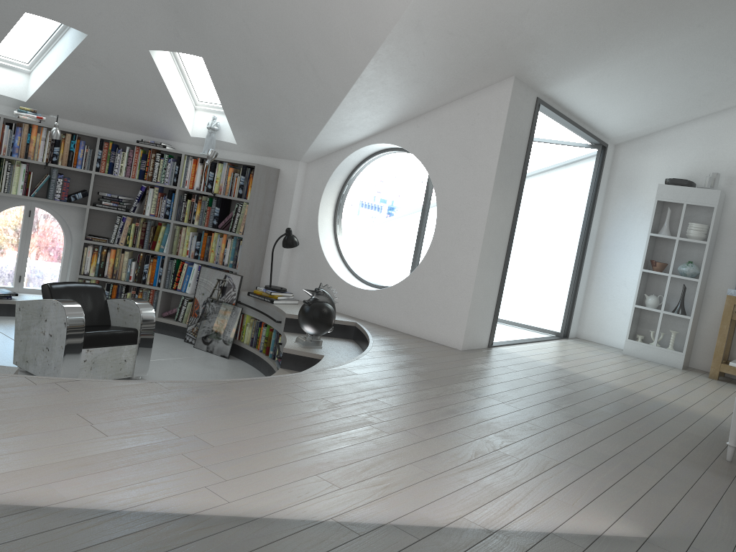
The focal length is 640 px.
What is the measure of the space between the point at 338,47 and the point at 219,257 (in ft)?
9.84

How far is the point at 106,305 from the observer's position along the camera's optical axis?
555 cm

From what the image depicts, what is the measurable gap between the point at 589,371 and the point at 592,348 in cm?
163

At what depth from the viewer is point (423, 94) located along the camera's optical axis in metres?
5.64

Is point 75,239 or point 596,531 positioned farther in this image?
point 75,239

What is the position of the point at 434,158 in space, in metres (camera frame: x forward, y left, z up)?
(5.97, -0.62, 0.92)

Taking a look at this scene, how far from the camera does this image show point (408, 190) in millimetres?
36884

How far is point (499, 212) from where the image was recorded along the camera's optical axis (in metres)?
5.77

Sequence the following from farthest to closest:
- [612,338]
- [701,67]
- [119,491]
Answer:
[612,338] > [701,67] > [119,491]

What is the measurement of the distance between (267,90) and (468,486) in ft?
14.5

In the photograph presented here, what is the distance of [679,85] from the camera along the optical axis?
6321mm

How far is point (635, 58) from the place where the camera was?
5.55 metres

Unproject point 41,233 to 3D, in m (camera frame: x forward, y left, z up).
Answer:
(30.85, 15.82, 1.11)

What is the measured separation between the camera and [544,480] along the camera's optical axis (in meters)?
2.85

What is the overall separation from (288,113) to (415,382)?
3.13 meters

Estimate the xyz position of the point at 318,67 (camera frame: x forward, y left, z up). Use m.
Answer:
(5.29, 0.41, 1.58)

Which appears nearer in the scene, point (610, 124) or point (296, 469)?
point (296, 469)

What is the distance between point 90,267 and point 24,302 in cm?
212

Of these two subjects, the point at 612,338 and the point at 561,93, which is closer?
the point at 561,93

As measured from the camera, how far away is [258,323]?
655 centimetres

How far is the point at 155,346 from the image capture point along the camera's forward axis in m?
6.58

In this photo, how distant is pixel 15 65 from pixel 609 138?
6612 millimetres

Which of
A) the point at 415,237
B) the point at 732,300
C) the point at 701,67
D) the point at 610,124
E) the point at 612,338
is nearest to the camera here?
the point at 701,67
